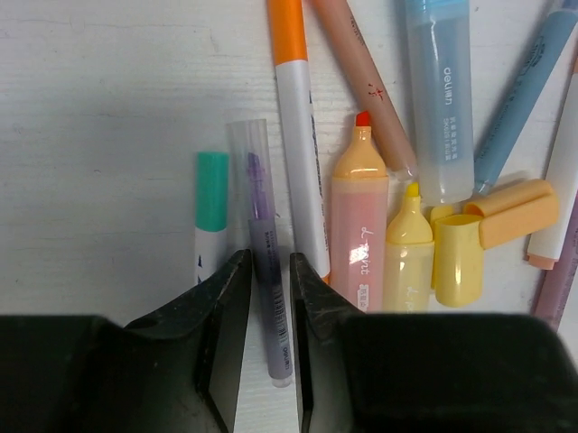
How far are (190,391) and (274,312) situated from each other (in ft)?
0.29

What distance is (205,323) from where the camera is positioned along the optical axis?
79 millimetres

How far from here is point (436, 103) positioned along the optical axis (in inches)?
5.51

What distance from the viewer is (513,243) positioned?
6.94 inches

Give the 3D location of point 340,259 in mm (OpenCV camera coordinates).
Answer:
(25, 17, 151)

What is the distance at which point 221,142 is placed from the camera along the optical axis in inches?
5.48

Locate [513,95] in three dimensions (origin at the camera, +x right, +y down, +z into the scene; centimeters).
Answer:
(10.1, -5.4, 15.2)

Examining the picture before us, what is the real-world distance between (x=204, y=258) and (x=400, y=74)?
11.1cm

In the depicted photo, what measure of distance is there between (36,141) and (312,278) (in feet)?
0.36

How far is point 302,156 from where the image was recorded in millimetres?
139

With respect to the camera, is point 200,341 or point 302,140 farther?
point 302,140

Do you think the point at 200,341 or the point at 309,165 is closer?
the point at 200,341

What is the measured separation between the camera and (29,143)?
0.13 meters

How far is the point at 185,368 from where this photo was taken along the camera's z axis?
0.210ft

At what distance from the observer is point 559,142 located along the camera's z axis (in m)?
0.16

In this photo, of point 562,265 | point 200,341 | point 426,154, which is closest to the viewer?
point 200,341

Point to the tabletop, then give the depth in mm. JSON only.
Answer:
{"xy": [108, 135], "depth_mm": 131}

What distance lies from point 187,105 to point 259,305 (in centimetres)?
9.0
